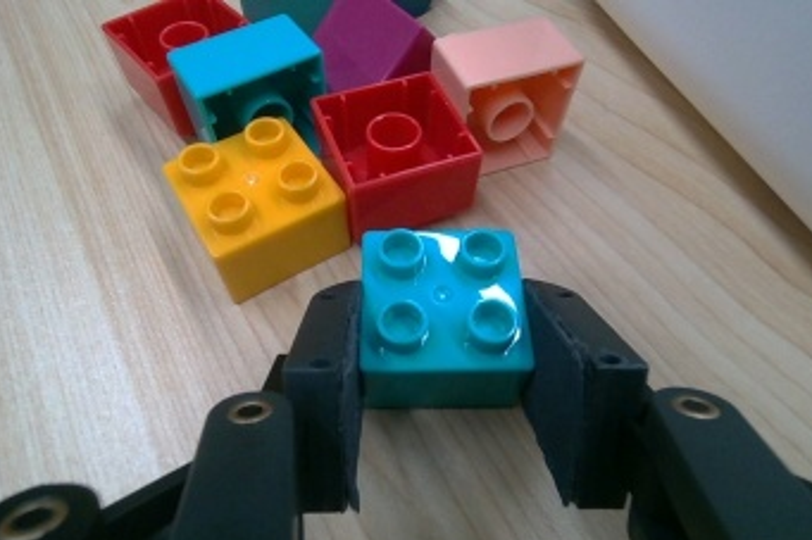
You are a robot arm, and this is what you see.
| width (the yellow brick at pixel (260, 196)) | 3.0 centimetres |
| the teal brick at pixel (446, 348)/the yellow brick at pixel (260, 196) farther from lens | the yellow brick |
